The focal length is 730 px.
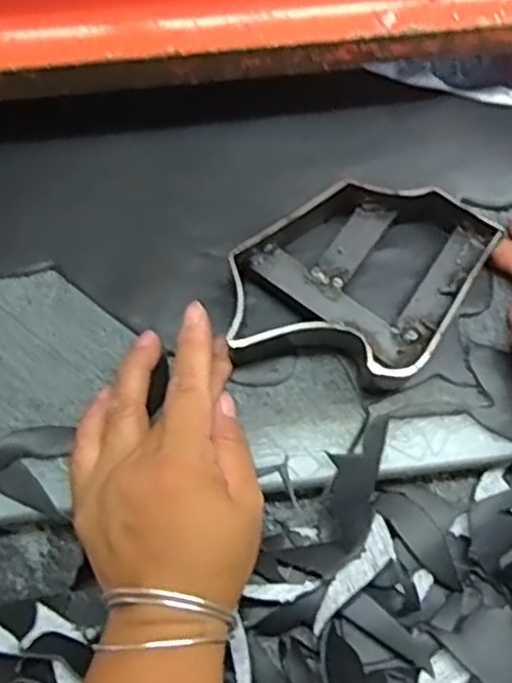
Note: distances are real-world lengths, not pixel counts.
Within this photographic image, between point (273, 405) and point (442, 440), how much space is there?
91 millimetres

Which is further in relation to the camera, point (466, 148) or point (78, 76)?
point (466, 148)

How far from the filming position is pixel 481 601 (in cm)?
38.6

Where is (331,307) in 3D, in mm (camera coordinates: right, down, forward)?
(40, -18, 385)

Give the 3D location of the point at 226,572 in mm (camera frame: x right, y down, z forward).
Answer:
(-13, 106, 330)

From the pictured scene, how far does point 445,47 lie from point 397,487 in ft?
0.788

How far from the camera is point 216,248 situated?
416 mm

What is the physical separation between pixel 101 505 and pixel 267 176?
210 mm

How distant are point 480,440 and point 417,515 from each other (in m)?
0.053

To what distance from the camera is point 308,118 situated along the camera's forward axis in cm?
43.8

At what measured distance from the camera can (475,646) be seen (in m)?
0.366

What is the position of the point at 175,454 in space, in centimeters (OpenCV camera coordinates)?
(-3.6, 5.0, 32.3)

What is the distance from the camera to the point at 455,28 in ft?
1.268

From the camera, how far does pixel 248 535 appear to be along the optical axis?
0.339m

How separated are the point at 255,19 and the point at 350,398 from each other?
0.202 m

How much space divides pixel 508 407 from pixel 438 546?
0.084 meters

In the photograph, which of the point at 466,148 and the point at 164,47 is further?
the point at 466,148

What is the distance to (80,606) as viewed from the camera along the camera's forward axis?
385 mm

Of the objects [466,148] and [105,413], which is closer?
[105,413]

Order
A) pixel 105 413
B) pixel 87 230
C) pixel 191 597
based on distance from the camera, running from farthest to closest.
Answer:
pixel 87 230
pixel 105 413
pixel 191 597

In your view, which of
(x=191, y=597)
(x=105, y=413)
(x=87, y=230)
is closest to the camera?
(x=191, y=597)

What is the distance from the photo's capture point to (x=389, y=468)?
37.8cm

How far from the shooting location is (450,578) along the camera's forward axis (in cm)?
38.4
